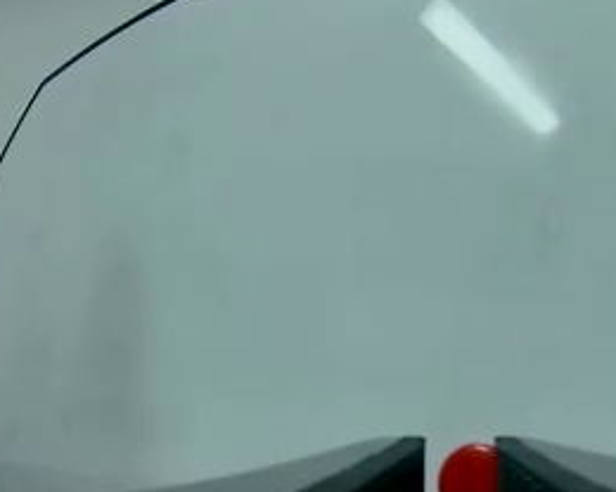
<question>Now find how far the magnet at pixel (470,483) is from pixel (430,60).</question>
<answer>The segment joining pixel (430,60) and the magnet at pixel (470,483) has a length of 8.6 inches.</answer>
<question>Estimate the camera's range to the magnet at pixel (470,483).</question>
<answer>From the lens, the magnet at pixel (470,483) is about 4.1 inches away.</answer>
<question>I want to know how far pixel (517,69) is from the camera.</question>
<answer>From the viewpoint of this photo, pixel (517,69) is 6.3 inches away.</answer>
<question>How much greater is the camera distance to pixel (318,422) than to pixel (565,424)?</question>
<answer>Measured from the camera, pixel (318,422) sits behind pixel (565,424) by 2.0 inches.</answer>
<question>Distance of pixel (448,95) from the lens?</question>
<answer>Pixel (448,95) is at a depth of 6.9 inches.</answer>
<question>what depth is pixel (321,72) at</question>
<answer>Pixel (321,72) is at a depth of 9.1 inches.</answer>
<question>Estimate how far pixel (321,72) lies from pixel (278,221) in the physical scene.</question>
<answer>A string stretched from pixel (278,221) to pixel (321,72) would measure 4.3 inches.</answer>
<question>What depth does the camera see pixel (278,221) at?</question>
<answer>In this image, the depth of pixel (278,221) is roughly 7.7 inches.</answer>
